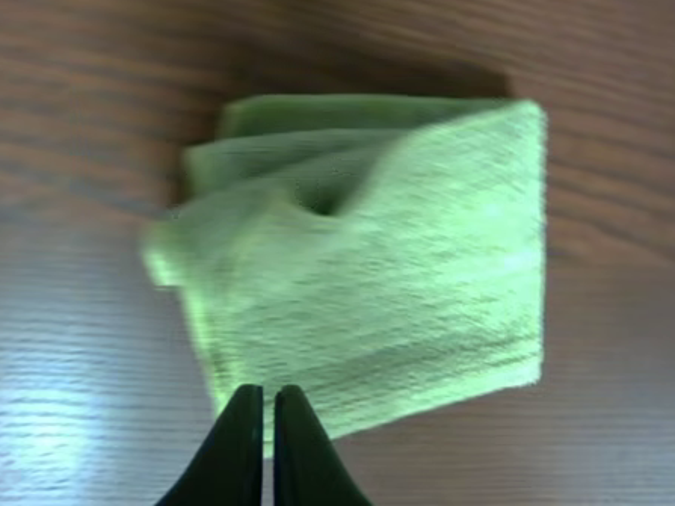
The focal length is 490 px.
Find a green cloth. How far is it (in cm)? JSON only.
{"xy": [348, 251], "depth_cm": 18.8}
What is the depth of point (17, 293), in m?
0.196
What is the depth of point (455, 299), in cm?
20.2
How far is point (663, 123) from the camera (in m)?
0.253
